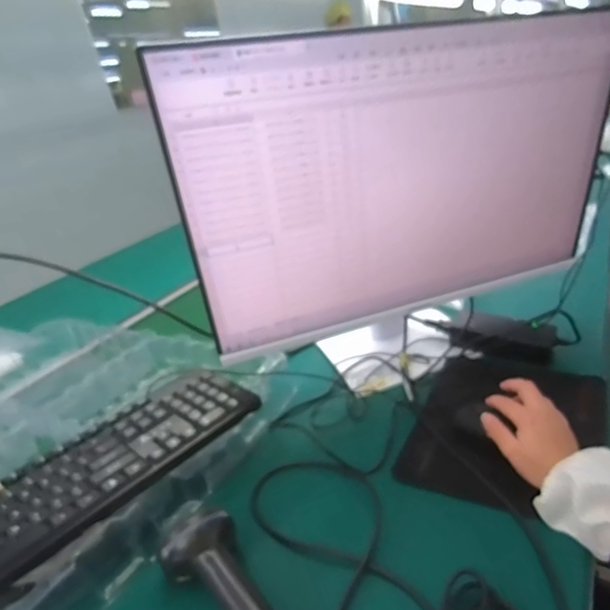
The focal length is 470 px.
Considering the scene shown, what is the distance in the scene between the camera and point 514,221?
25.44 inches

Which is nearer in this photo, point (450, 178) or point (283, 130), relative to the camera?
point (283, 130)

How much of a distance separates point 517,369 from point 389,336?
0.632ft

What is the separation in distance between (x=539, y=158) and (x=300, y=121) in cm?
33.3

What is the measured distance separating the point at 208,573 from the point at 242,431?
22.9 centimetres

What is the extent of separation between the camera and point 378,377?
2.169 feet

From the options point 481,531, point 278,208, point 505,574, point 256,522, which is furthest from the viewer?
point 278,208

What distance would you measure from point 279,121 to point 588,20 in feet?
1.261

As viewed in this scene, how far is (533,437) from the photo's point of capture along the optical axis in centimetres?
43.9

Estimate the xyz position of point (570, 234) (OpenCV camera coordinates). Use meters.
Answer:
(0.394, -0.102, 0.682)

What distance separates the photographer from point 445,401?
581mm

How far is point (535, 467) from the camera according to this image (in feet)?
1.403

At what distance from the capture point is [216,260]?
1.696 ft

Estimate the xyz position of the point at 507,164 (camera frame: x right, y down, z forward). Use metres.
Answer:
(0.261, -0.177, 0.610)

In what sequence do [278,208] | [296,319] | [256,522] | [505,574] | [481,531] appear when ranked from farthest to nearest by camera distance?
[296,319], [278,208], [256,522], [481,531], [505,574]

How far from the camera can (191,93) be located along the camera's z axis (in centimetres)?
45.5

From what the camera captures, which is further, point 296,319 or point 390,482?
point 296,319

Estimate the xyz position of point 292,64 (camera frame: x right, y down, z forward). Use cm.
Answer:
(-0.9, -21.8, 47.4)

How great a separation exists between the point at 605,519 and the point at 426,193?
1.319ft

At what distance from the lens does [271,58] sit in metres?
0.467

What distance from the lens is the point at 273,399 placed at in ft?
2.139

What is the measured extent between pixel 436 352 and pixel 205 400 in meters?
0.354

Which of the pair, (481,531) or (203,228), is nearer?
(481,531)
